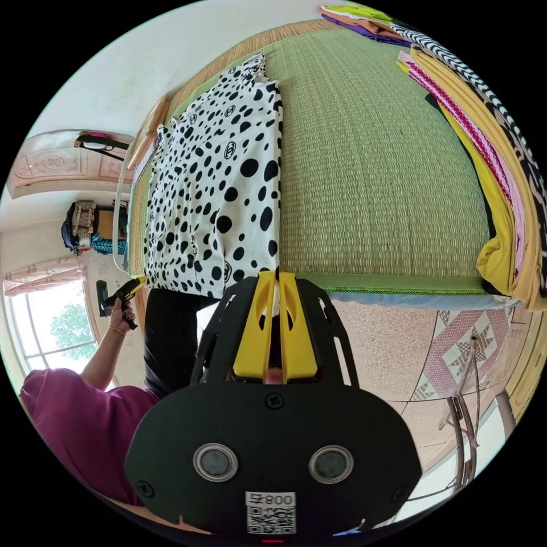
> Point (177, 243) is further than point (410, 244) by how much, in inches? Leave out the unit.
8.0
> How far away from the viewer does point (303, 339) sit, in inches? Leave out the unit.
2.8
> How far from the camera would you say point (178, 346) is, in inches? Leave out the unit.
16.2
